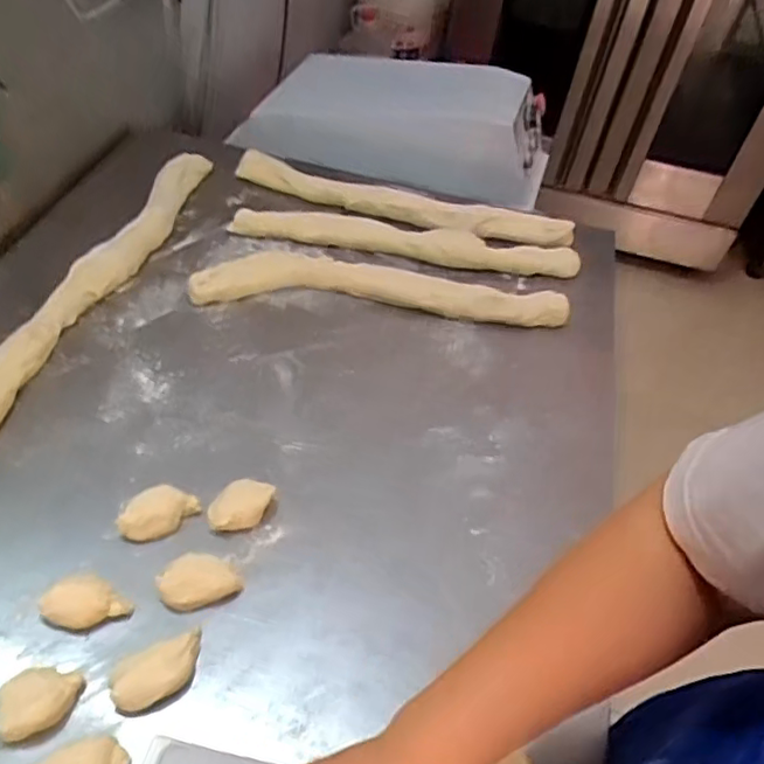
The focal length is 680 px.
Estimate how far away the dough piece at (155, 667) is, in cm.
54.3
